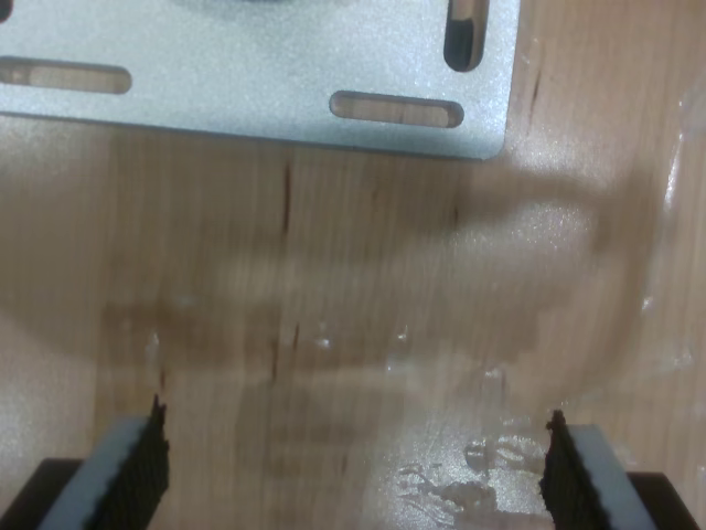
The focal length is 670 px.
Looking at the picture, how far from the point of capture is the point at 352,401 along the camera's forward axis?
17.2 cm

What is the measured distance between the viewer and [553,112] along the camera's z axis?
16.3 cm

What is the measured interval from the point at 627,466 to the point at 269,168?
0.12 m

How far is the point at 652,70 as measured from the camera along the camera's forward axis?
162 mm

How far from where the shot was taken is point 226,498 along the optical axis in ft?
0.57

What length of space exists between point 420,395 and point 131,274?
0.258 ft

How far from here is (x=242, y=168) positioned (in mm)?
164

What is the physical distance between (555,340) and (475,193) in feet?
0.14

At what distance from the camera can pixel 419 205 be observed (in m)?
0.17

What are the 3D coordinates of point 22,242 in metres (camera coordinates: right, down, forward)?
(-0.083, -0.005, 0.165)

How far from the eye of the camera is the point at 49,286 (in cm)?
16.7

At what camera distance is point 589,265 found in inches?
6.63

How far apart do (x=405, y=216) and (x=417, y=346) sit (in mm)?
33

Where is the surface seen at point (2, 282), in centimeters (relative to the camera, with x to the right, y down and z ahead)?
(-8.8, 0.5, 16.7)

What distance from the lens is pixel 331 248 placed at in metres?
0.17

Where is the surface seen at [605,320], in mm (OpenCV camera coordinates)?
(61, 15, 170)

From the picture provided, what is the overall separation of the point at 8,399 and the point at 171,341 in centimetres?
4.4
